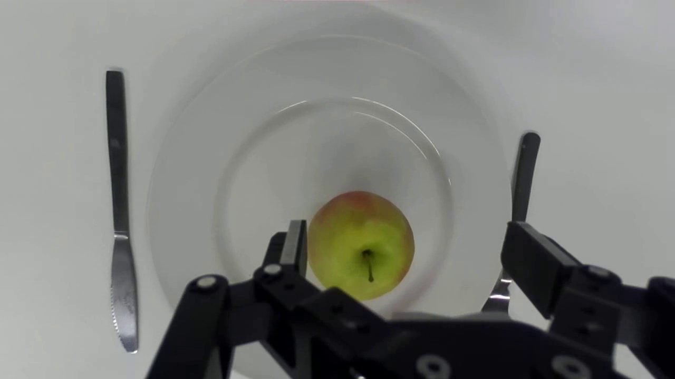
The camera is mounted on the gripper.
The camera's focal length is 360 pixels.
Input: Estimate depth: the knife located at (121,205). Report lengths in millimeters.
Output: 254 mm.
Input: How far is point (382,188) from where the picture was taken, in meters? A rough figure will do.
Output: 0.28 m from the camera.
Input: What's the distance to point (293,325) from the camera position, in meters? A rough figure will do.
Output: About 0.10 m.
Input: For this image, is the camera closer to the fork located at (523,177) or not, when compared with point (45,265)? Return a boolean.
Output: False
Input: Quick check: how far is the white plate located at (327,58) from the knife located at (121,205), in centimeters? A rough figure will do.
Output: About 18 cm, straight-line.
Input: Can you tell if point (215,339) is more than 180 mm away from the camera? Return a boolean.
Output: False
